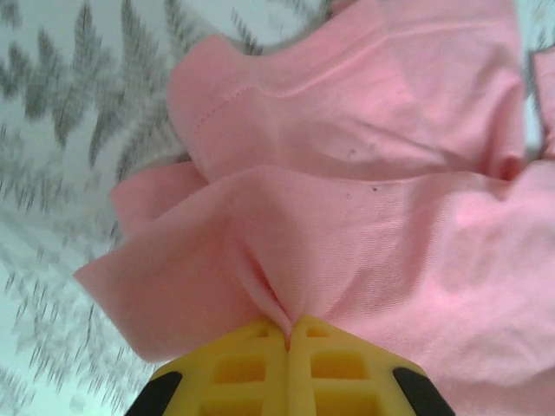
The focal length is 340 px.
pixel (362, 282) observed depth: 14 cm
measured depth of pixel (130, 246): 11 cm
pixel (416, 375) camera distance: 6 cm
